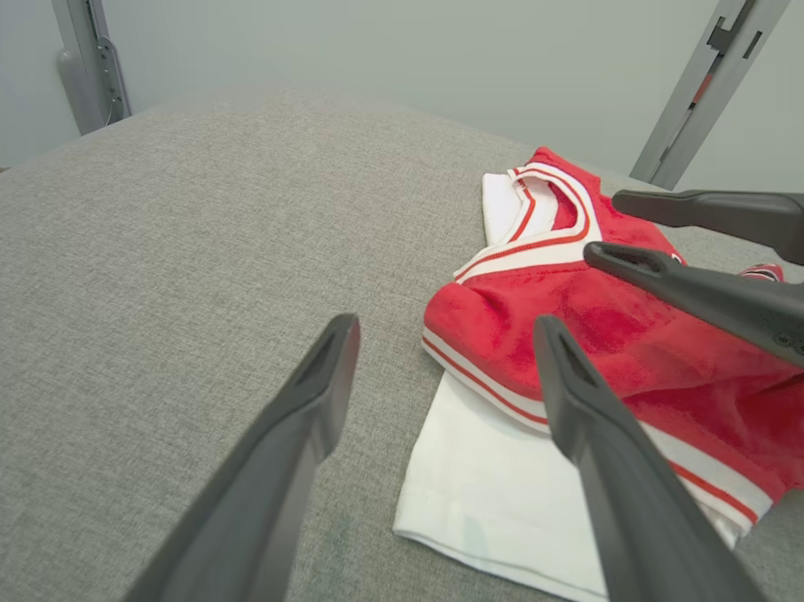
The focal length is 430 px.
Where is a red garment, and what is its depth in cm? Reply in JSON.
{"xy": [758, 437], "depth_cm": 18.1}
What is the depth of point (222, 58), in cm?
75.1
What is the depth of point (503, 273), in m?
0.204
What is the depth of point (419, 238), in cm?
26.2
